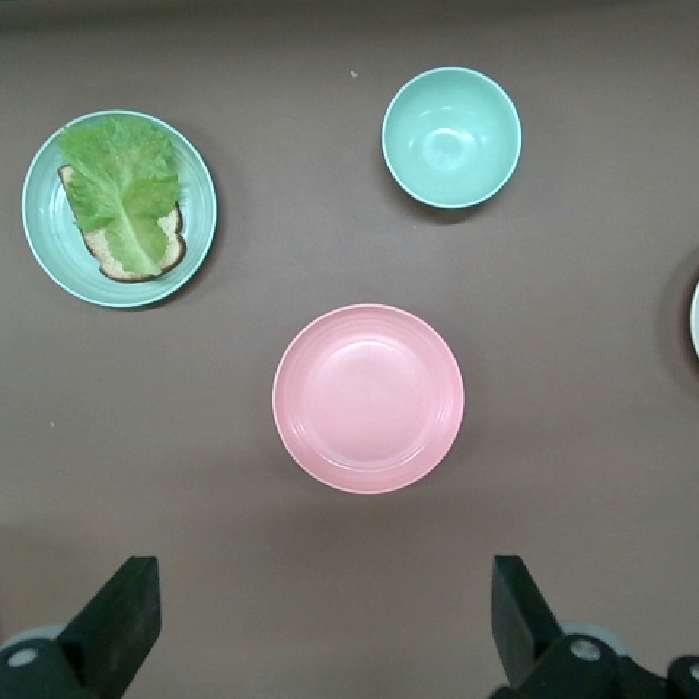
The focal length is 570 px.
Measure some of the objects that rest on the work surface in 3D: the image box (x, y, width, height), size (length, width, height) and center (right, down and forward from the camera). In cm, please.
1. mint green bowl: [382, 67, 139, 141]; [13.2, 13.2, 3.5]; [10.2, -21.3, 57.3] cm
2. mint green plate: [22, 111, 195, 198]; [20.1, 19.6, 1.8]; [-23.9, -14.6, 59.5] cm
3. pink plate: [272, 304, 193, 190]; [19.2, 19.0, 1.9]; [2.0, 5.1, 59.4] cm

